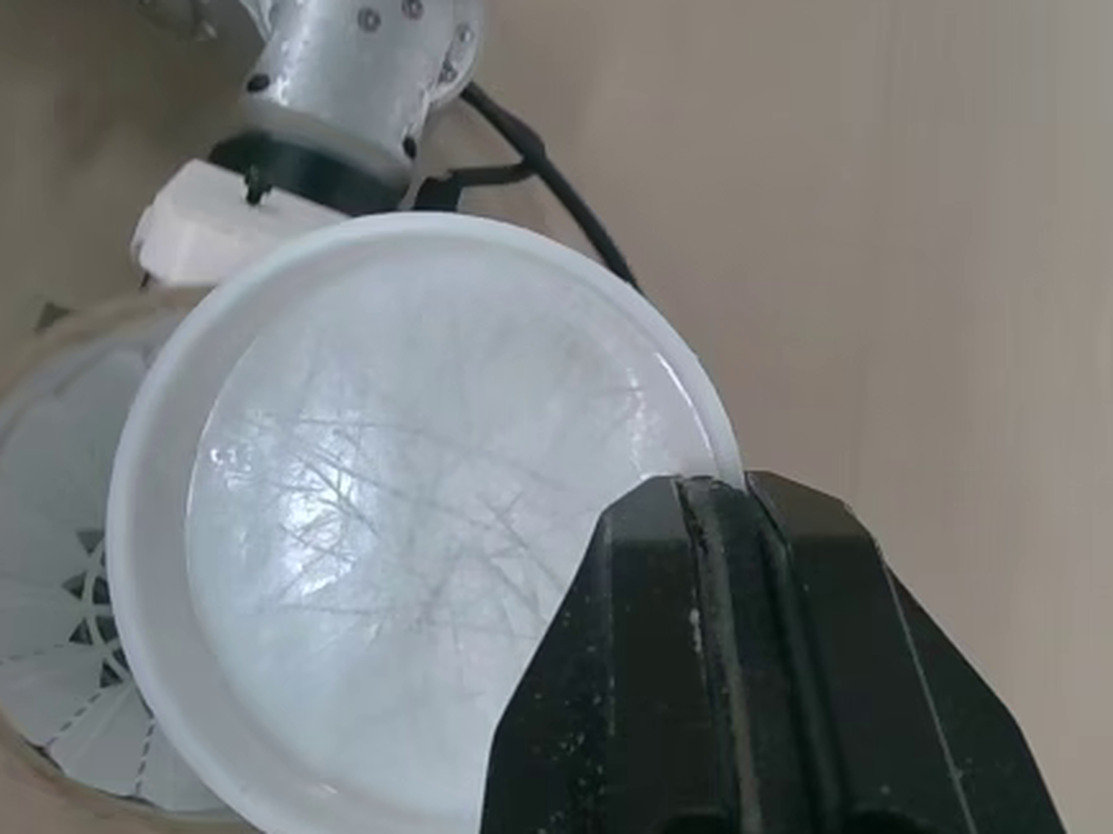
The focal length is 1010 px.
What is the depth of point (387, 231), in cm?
10.2
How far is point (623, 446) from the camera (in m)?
0.110
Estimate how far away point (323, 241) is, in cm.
10.1
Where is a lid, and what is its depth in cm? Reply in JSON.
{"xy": [408, 551], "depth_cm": 10.8}
